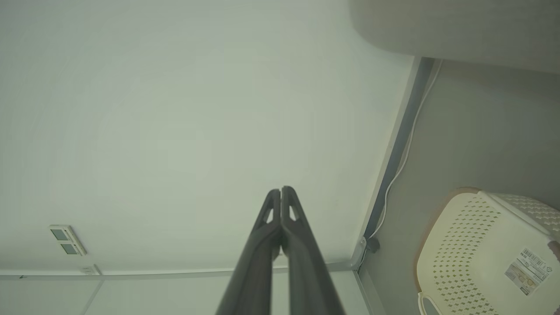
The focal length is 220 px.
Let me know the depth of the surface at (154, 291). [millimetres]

about 954 mm

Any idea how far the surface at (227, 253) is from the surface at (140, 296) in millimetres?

about 425 mm

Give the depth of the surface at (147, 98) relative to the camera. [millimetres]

about 621 mm

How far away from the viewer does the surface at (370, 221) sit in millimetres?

about 928 mm

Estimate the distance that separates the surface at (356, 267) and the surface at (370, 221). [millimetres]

about 273 mm

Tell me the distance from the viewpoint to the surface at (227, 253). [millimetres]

about 950 mm

